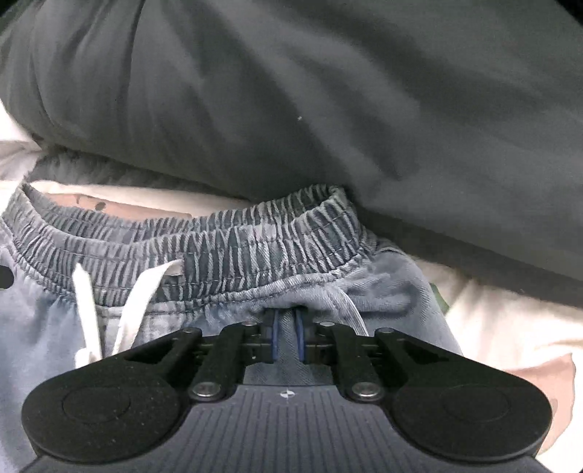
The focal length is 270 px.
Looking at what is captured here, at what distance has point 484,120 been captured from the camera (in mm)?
79

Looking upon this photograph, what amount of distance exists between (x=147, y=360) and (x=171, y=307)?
76 millimetres

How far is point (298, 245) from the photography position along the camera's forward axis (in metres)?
0.145

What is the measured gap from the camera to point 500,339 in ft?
0.425

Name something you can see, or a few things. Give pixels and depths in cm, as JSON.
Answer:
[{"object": "drawstring", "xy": [85, 301], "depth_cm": 13.6}, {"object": "waistband", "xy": [254, 240], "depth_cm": 14.8}]

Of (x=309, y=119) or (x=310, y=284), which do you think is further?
(x=310, y=284)

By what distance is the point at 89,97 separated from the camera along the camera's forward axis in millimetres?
131

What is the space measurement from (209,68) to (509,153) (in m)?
0.141

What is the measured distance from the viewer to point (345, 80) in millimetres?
94

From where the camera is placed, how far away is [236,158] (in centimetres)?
13.9

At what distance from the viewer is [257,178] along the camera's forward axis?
0.147 meters

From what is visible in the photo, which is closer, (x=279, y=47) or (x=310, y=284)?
(x=279, y=47)

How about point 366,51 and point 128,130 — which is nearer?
point 366,51

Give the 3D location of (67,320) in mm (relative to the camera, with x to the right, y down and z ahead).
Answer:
(-153, 50, 134)

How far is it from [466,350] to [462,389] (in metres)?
0.122

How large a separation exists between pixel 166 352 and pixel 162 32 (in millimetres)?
150

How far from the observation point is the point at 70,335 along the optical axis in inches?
5.10

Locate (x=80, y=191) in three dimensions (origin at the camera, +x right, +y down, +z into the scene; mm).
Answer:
(-212, -56, 209)
